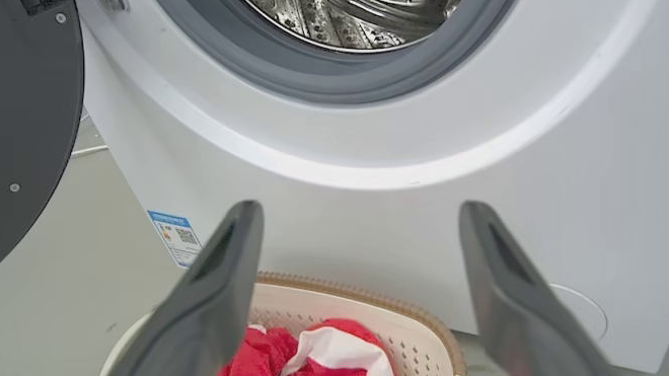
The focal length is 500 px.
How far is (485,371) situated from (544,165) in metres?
0.286

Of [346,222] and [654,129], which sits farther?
[346,222]

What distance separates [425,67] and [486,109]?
5.9 centimetres

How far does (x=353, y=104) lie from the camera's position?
44.0cm

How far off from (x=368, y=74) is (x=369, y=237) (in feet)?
0.585

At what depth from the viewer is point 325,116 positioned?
0.458 m

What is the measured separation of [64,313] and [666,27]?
2.716 ft

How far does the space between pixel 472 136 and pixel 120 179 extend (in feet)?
2.757

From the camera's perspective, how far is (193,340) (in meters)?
0.078

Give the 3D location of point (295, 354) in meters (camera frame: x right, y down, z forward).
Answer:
(-0.041, 0.171, 0.515)

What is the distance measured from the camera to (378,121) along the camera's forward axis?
43.8 cm

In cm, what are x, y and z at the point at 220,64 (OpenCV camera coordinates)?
(-10.8, -11.7, 47.4)

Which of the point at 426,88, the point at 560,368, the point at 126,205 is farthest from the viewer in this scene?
the point at 126,205

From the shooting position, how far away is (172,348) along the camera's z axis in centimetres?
7.5

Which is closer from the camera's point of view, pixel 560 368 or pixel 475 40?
pixel 560 368

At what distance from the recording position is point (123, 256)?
0.845 meters

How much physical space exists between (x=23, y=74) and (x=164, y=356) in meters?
0.429

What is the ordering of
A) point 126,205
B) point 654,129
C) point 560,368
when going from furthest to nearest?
point 126,205 → point 654,129 → point 560,368

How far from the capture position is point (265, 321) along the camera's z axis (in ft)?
1.803

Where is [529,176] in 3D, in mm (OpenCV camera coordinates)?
(155, -9, 391)

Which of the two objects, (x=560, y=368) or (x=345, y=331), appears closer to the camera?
(x=560, y=368)

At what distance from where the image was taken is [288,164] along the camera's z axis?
50.5 cm

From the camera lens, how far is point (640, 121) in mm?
327
